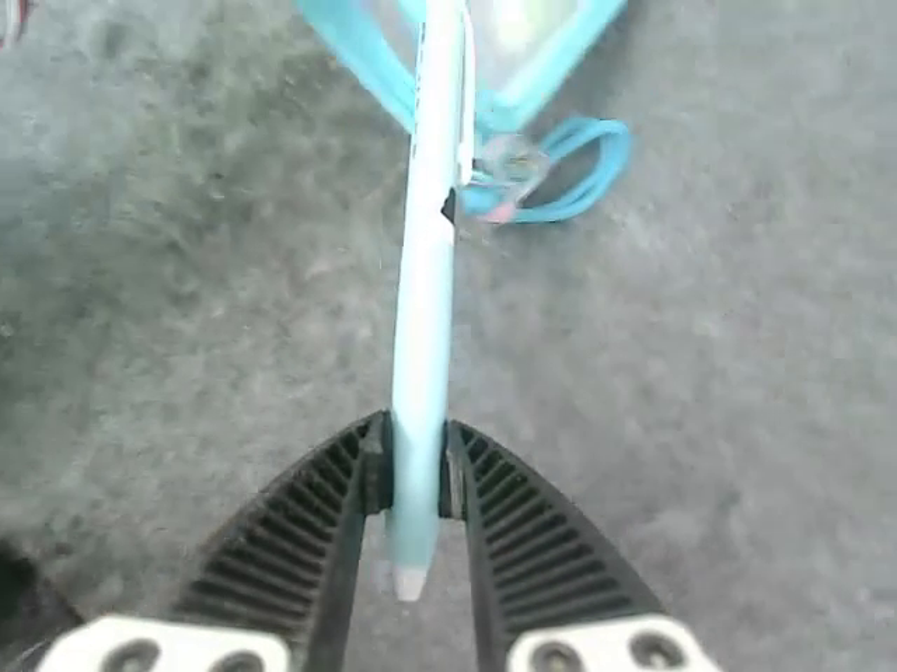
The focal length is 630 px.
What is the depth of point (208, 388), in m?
0.27
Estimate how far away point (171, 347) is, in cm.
26.5
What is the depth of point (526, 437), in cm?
29.7
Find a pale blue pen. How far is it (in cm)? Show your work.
Location: (428, 252)
Opposite edges: (398, 297), (451, 302)
Size in pixels = √((451 - 398)² + (302 - 297)²) = 53 px
Real size ≈ 1.1 cm
Distance = focal length × real size / size in pixels = 630 × 1.1 / 53 = 13.1 cm
